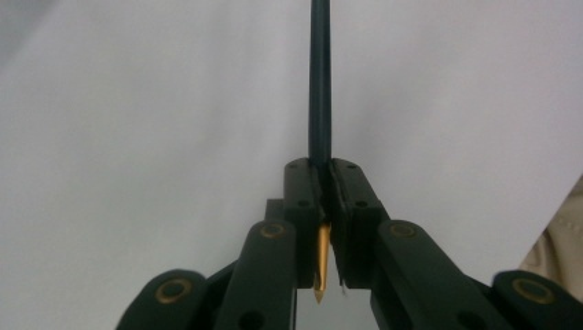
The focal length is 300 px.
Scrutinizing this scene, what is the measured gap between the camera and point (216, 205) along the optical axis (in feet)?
0.500

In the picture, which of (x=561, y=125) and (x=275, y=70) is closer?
(x=275, y=70)

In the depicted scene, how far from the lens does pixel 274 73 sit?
0.503 ft

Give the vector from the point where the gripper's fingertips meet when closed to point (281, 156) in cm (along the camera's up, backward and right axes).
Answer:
(1.2, -4.3, -1.5)

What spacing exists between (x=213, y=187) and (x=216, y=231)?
0.023 metres

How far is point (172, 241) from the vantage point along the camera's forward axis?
0.491 feet

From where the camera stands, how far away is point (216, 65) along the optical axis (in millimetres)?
148

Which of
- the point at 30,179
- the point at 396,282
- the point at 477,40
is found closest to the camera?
the point at 396,282

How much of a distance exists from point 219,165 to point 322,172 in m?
0.070

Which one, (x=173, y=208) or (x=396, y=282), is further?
(x=173, y=208)

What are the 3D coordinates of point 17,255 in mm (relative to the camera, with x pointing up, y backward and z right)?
(-42, -137, -127)

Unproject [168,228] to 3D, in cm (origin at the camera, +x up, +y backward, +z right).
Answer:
(-3.2, -14.9, -6.2)

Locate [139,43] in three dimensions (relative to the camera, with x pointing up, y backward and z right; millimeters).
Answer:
(58, -141, -72)

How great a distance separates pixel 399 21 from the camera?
163 mm

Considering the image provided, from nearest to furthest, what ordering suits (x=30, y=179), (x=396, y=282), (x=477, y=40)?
1. (x=396, y=282)
2. (x=30, y=179)
3. (x=477, y=40)

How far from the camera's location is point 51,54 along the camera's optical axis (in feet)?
0.442

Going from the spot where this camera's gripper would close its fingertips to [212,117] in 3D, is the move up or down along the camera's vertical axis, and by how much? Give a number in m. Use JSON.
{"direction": "up", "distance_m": 0.031}

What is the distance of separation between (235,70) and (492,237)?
18.2 centimetres

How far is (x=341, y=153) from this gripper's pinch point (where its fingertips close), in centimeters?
5.4

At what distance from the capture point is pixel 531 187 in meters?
0.187

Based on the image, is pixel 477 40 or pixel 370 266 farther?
pixel 477 40

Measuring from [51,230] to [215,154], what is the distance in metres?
0.083

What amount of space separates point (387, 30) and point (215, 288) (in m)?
0.156

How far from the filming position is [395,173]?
16.9 cm

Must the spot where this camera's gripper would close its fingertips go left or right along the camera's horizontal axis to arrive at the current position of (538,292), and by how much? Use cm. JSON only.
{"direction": "right", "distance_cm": 3.7}

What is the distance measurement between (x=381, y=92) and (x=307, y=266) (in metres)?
0.117

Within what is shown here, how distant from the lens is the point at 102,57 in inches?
5.45
